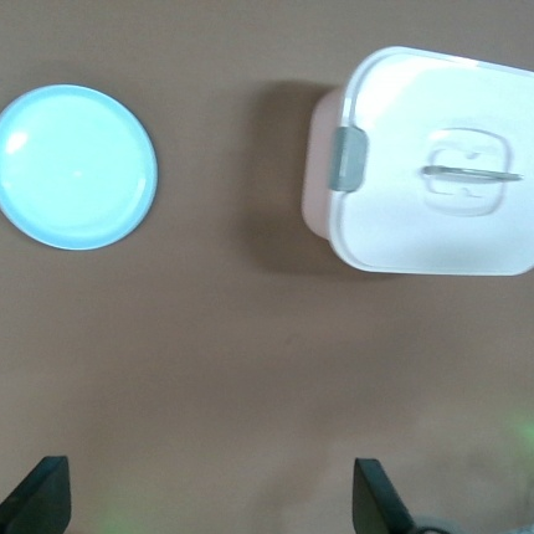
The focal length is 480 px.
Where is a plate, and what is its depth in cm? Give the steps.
Pixel: (70, 154)
Endpoints: (71, 85), (71, 248)
Span in the image = 248 - 85 = 163 px
True span ≈ 18.4 cm
Depth = focal length × true span / span in the image = 480 × 18.4 / 163 = 54.2 cm
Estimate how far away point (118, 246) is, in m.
0.61
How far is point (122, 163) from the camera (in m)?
0.57
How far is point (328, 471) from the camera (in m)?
0.81
